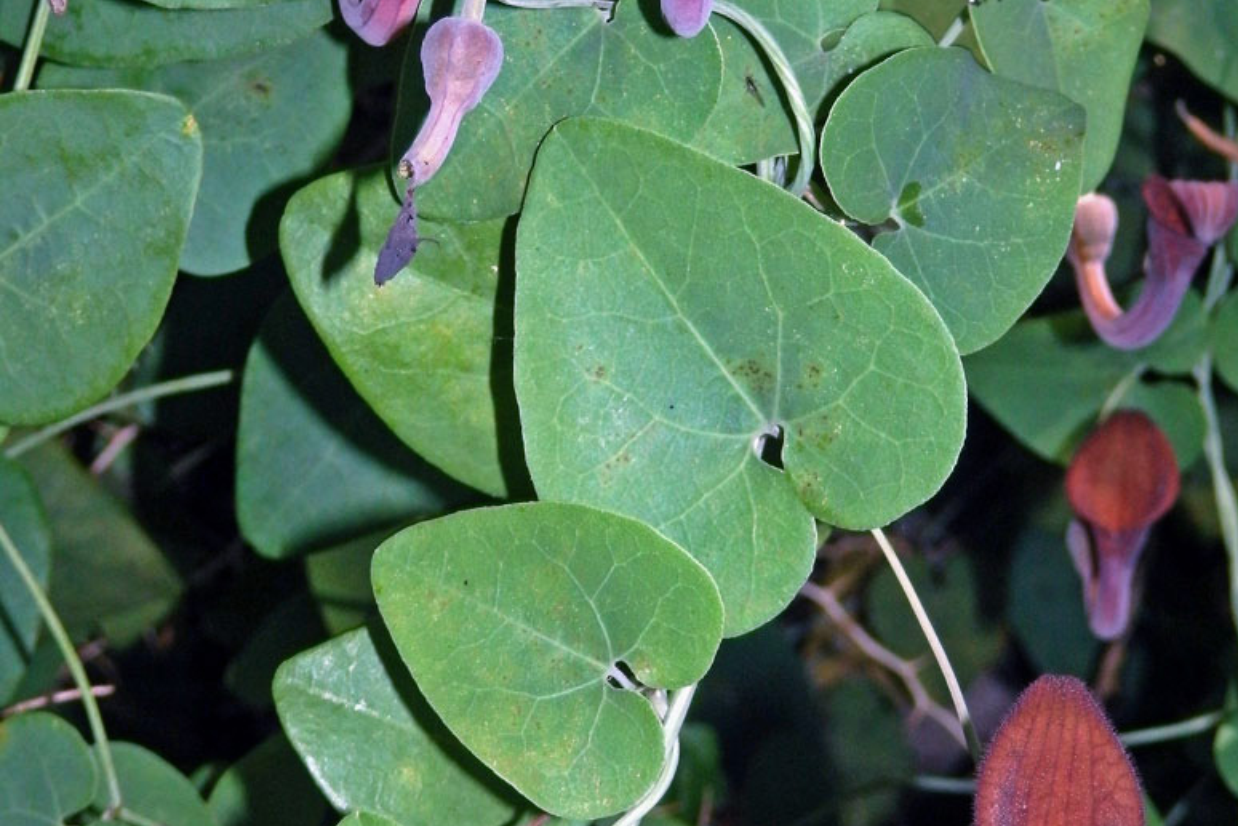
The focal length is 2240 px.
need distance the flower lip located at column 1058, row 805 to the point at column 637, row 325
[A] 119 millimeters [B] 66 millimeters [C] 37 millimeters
[B]

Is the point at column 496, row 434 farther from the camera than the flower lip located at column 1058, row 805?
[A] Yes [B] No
[A]

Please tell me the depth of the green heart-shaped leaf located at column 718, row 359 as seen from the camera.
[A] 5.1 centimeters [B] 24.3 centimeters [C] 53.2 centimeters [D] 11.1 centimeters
[B]

